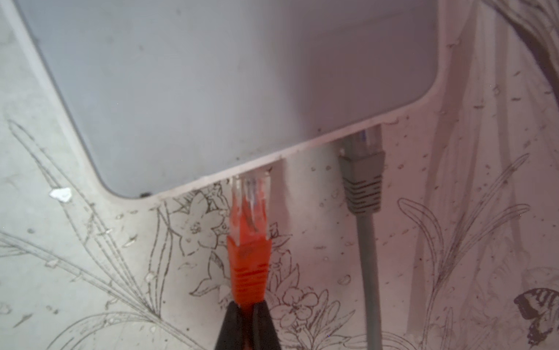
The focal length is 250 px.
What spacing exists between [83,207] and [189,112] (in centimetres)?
5.1

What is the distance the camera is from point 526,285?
0.17 meters

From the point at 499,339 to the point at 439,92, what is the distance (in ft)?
0.55

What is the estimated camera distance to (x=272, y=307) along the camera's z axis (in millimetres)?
114

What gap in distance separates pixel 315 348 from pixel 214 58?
135 mm

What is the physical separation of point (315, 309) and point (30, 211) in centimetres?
12.2

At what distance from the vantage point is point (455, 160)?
125 mm

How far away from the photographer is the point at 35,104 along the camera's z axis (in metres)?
0.06

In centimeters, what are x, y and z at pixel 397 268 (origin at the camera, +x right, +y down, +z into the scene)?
(5.7, 4.4, 13.3)

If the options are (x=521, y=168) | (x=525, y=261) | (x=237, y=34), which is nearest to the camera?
(x=237, y=34)

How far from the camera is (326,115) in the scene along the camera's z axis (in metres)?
0.08

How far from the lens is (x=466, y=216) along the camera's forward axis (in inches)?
5.44

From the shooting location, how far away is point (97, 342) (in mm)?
90

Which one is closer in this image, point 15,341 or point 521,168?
point 15,341

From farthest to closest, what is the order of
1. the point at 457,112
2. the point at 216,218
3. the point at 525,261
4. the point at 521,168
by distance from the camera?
the point at 525,261, the point at 521,168, the point at 457,112, the point at 216,218

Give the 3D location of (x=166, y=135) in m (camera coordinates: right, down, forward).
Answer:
(-0.030, -0.010, 0.061)

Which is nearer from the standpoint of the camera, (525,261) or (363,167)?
(363,167)

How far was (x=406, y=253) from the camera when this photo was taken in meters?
0.13

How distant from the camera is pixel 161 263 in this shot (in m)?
0.09

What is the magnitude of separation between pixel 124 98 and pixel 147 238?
0.05m

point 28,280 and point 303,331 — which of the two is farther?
point 303,331

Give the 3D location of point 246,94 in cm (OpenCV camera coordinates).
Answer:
(-0.9, -2.0, 6.6)

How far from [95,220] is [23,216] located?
21 millimetres
